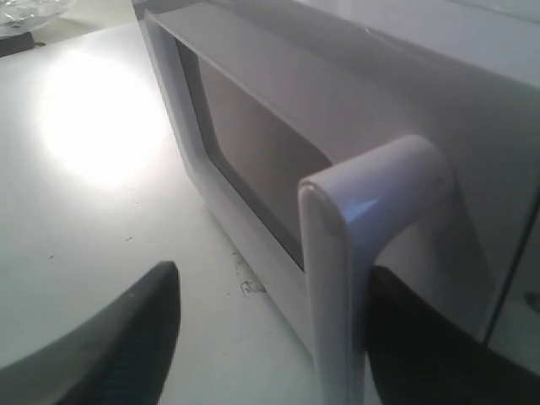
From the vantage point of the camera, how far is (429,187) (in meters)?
0.092

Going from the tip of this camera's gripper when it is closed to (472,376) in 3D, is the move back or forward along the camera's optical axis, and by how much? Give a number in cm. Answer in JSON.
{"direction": "back", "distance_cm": 5.0}

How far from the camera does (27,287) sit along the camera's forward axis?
1.205ft

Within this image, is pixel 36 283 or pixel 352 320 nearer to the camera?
pixel 352 320

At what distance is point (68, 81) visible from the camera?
0.731 meters

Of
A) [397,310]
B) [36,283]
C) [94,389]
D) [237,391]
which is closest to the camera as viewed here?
[94,389]

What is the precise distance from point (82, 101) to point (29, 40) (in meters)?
0.380

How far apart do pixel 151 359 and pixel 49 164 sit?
0.502 m

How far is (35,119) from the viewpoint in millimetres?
635

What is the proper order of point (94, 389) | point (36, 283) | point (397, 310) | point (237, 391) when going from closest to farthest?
point (94, 389)
point (397, 310)
point (237, 391)
point (36, 283)

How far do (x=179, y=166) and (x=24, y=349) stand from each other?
0.753ft

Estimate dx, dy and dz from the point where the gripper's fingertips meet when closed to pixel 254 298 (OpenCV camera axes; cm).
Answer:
(-1.3, 5.0, 19.5)

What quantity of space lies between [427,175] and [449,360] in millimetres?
38

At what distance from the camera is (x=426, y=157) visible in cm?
9.3

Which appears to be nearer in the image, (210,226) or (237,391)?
(237,391)

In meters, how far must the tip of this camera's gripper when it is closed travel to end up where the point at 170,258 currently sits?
0.259

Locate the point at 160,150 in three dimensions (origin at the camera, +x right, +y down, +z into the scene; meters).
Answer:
(-0.132, -0.044, 0.507)

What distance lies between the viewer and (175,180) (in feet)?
1.489

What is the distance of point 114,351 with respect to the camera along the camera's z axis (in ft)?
0.229

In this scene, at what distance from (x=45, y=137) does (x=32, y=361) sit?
1.946ft

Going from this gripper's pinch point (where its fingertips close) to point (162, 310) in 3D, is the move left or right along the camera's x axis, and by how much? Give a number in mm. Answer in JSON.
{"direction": "left", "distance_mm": 27}

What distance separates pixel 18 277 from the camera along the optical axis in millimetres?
379

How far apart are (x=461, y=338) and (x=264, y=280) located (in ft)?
0.757

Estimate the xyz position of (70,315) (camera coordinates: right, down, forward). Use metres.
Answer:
(-0.158, 0.102, 0.334)

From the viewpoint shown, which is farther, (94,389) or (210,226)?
(210,226)

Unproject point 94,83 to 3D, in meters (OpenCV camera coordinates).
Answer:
(-0.295, -0.175, 0.707)

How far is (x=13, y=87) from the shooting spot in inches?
29.55
